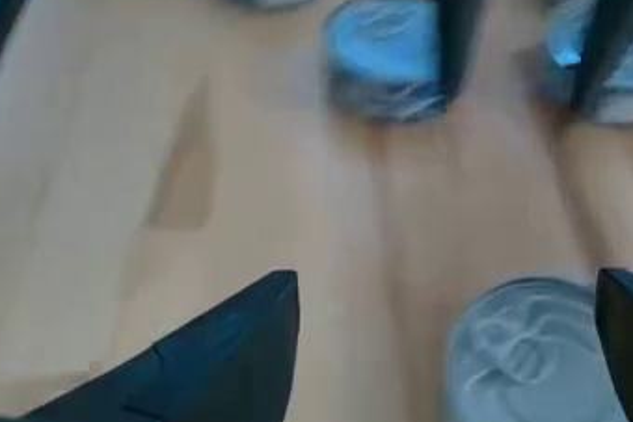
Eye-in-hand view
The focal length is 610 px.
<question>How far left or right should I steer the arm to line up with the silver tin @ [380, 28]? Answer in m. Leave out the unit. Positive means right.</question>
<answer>-0.022</answer>
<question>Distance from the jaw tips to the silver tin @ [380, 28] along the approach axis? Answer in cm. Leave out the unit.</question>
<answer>26.3</answer>
